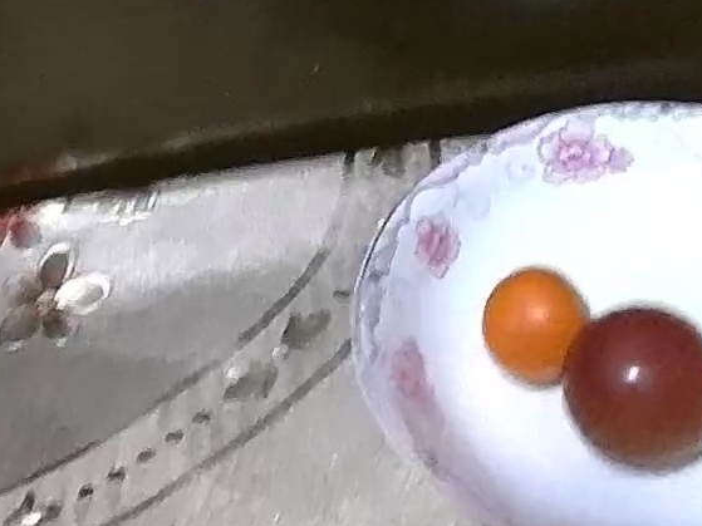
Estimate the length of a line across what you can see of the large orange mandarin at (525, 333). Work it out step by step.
Real span ~ 2.9 cm
Edge pixels: (507, 372), (555, 272)
Span in pixels = sqrt((555 - 507)**2 + (372 - 272)**2) = 111 px
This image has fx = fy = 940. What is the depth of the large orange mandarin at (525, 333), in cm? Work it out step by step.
Distance from the camera = focal length * real span / span in pixels = 940 * 2.9 / 111 = 24.6 cm
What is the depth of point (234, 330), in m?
0.286
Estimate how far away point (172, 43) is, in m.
0.296
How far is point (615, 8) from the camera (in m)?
0.316
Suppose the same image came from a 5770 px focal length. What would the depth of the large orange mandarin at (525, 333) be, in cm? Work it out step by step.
Distance from the camera = focal length * real span / span in pixels = 5770 * 2.9 / 111 = 150.7 cm
